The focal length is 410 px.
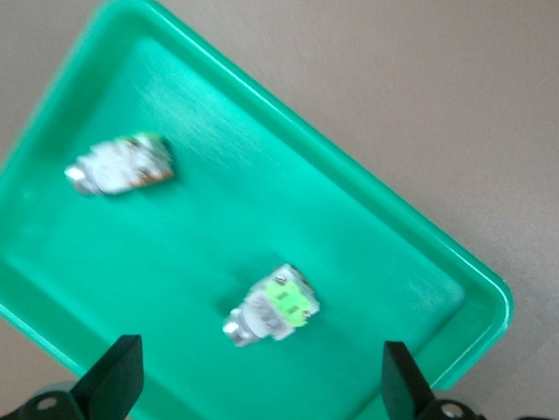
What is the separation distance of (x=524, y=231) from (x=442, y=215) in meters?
0.056

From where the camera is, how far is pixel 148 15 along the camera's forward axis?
0.837ft

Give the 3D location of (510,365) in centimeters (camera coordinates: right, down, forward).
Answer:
(16.8, 11.3, 29.1)

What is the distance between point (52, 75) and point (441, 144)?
278 mm

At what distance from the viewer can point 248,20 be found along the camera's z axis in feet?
0.891

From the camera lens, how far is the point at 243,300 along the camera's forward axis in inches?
12.03

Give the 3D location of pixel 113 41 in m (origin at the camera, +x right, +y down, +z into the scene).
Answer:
(-0.110, -0.112, 0.271)

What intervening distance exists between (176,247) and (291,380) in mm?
134

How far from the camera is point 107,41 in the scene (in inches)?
10.60

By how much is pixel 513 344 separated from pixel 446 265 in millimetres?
82

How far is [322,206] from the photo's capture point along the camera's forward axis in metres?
0.286

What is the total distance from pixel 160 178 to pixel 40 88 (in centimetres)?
10.9

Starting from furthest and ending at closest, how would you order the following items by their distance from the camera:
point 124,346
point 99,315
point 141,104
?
1. point 99,315
2. point 141,104
3. point 124,346

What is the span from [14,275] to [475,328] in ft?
1.131

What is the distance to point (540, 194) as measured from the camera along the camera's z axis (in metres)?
0.268

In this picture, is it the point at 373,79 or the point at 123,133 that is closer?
the point at 373,79

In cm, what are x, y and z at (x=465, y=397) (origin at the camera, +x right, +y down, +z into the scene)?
(13.9, 14.0, 29.9)

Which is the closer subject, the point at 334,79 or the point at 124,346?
the point at 124,346

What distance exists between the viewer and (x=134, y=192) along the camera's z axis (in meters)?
0.302

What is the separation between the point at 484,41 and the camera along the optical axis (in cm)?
25.6

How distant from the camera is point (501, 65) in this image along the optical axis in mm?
257

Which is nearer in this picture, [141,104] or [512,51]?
[512,51]

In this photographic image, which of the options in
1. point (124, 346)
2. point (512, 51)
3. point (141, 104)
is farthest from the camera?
point (141, 104)
